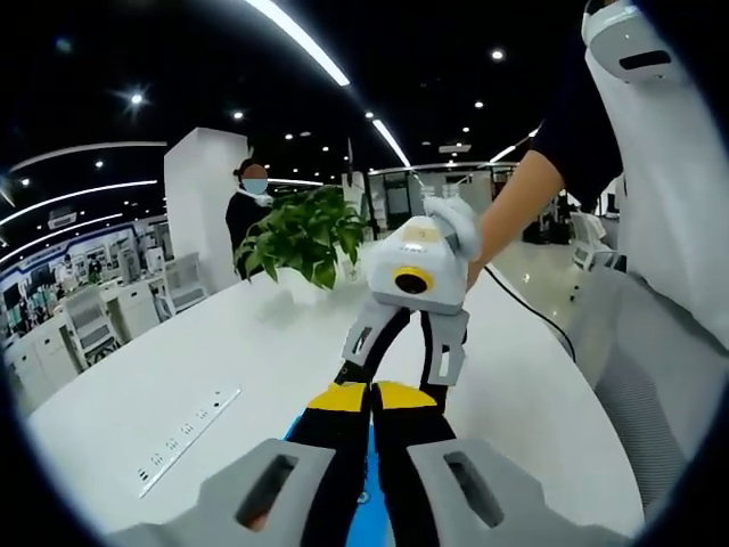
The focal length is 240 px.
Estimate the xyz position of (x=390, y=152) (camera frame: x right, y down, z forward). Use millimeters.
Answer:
(486, -2872, 5156)

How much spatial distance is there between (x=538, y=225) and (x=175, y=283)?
6.279 m

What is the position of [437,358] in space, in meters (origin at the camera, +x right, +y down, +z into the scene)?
(0.052, 0.065, 0.171)

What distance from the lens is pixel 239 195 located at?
129.9 cm

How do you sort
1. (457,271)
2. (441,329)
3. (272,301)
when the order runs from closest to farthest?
(457,271) → (441,329) → (272,301)

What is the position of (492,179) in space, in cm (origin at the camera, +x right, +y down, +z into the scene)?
(309.7, -237.4, 515.6)

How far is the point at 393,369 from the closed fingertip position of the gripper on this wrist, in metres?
0.282

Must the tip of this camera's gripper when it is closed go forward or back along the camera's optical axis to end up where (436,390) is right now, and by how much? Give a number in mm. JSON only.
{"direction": "forward", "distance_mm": 45}

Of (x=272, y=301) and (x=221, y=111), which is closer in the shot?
(x=272, y=301)

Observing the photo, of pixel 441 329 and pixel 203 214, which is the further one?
pixel 203 214

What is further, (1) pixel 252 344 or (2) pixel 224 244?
(2) pixel 224 244

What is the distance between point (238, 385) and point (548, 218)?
19.279ft

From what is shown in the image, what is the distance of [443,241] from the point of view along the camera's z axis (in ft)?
0.509

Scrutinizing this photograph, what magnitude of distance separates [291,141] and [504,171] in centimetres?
508.1

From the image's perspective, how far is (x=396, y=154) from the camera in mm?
5177

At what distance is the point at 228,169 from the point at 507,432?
3756 millimetres

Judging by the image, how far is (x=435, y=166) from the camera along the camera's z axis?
17.505 feet

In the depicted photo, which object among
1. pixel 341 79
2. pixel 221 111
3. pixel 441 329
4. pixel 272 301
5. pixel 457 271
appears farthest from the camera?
pixel 221 111

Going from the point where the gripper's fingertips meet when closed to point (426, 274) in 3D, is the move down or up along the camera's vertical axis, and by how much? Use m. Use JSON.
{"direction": "up", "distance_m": 0.058}

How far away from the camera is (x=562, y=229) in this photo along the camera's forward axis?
13.121ft

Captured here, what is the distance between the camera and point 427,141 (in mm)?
4917

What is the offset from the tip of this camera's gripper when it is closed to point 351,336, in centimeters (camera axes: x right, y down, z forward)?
(-1.9, -0.5, 8.6)

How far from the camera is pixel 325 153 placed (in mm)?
4904

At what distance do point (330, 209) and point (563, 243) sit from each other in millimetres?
5540

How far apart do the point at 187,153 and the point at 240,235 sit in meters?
2.395

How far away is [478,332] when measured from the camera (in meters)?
0.443

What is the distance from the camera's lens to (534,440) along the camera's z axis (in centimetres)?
17.9
